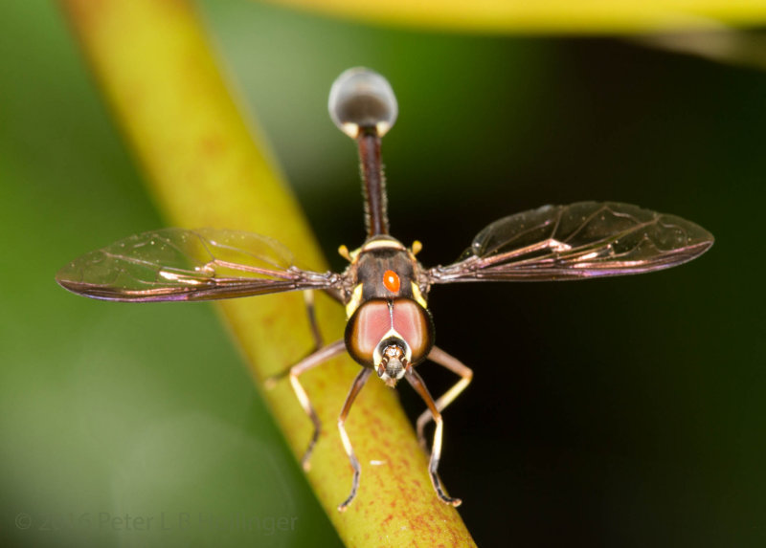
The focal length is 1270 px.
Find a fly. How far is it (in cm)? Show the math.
Location: (386, 269)
Opposite edges: (65, 288), (707, 250)
Size in pixels = √((707 − 65)² + (288 − 250)²) = 643 px
Physical size ≈ 1.9 cm
Distance = focal length × physical size / size in pixels = 1270 × 1.9 / 643 = 3.8 cm
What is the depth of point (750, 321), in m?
0.038
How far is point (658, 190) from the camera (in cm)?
4.2
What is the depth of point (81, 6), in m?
0.036
